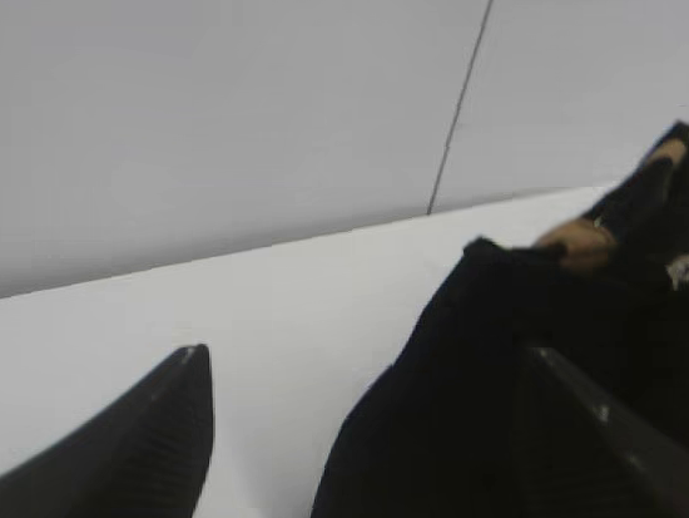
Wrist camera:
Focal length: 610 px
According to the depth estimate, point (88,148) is 36.1 centimeters from the camera.
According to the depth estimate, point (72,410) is 28.7 centimeters from the camera.
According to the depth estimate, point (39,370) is 30.5 centimeters from the camera.
